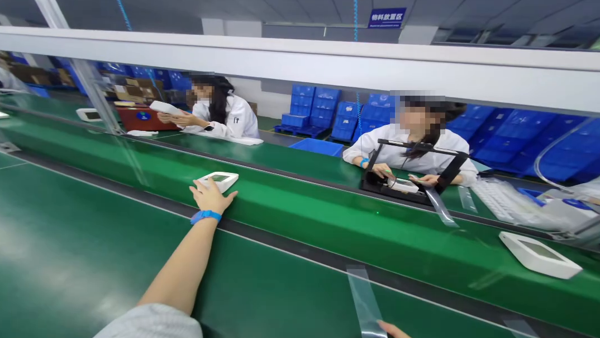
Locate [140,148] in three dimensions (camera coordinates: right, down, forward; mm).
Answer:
(-1000, -176, 1143)

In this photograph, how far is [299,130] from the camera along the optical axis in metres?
3.82

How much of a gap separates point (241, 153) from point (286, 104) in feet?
12.01

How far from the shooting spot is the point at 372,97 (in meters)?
2.86

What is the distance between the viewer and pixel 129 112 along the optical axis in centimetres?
102.4

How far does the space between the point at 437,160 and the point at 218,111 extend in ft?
4.12

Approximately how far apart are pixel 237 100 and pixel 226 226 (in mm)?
972

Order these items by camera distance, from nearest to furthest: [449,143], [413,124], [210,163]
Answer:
[449,143], [413,124], [210,163]

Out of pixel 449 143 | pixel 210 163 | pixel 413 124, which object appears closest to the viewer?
pixel 449 143

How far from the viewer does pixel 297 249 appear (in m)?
0.42

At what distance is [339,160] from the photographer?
1.02 m

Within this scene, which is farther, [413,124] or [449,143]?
[413,124]

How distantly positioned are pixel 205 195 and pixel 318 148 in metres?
1.43

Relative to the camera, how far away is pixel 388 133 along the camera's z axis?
83.5cm

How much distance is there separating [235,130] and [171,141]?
43.2 cm

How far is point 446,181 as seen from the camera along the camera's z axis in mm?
631

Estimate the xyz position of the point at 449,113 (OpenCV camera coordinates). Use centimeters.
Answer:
(59.1, -29.1, 64.0)

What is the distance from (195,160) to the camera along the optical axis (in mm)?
1154

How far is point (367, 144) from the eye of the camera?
2.931 ft

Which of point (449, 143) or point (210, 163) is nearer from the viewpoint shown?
point (449, 143)

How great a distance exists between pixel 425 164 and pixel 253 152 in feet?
3.38

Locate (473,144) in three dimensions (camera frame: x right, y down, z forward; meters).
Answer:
(3.476, -0.651, 3.242)

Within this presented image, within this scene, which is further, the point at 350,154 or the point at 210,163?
the point at 210,163
